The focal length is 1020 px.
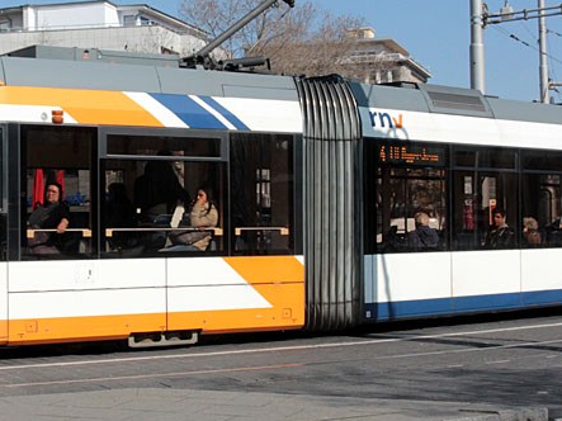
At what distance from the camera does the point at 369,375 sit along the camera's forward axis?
35.5ft

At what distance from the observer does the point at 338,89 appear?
14367 millimetres

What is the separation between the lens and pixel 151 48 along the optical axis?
183 ft

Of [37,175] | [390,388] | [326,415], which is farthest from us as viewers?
[37,175]

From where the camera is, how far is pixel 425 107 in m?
15.4

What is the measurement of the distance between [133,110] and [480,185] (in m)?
6.25

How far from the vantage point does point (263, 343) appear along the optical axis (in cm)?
1416

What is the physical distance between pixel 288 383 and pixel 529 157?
8089 millimetres

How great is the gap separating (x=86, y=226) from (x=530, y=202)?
8048 mm

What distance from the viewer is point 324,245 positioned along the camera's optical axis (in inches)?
547

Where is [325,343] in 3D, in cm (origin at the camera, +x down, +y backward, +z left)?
(183, -1416, -61)

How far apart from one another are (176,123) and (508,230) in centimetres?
638

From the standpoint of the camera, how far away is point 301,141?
13770 mm

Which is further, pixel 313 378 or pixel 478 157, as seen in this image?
pixel 478 157

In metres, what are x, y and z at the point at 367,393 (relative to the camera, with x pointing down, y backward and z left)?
(1.68, -9.39, -0.78)

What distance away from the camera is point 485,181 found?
52.9ft

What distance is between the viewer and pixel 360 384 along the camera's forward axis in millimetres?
10043

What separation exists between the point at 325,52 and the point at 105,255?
106 ft

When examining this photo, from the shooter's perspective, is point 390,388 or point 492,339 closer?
point 390,388

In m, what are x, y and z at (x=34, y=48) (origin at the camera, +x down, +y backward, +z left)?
(-2.04, -12.59, 3.10)

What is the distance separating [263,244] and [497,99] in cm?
558

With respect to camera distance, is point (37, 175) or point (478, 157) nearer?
point (37, 175)

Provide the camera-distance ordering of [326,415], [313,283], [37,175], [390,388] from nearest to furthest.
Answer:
[326,415]
[390,388]
[37,175]
[313,283]
